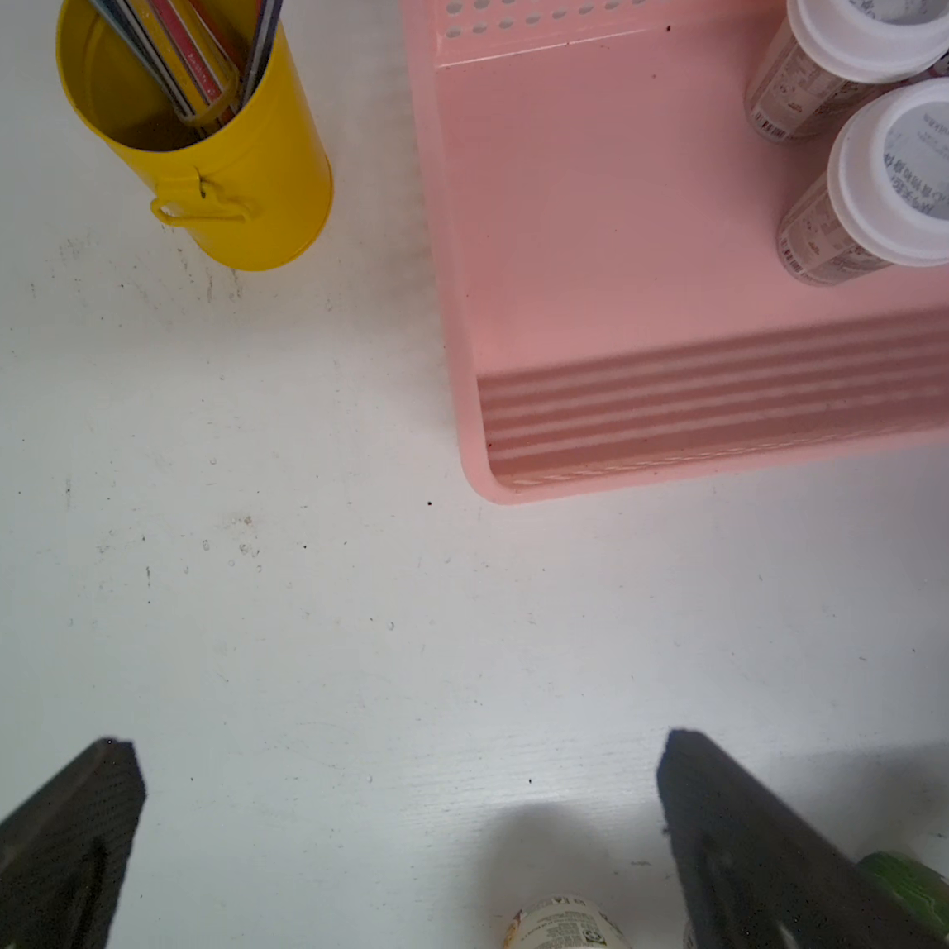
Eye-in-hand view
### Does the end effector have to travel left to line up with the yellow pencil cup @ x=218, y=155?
yes

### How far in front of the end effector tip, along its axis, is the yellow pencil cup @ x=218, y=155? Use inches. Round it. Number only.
7

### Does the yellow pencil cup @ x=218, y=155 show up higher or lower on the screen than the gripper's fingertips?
higher

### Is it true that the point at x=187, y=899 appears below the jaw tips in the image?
yes

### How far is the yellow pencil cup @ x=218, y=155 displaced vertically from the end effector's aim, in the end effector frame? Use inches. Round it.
up by 3

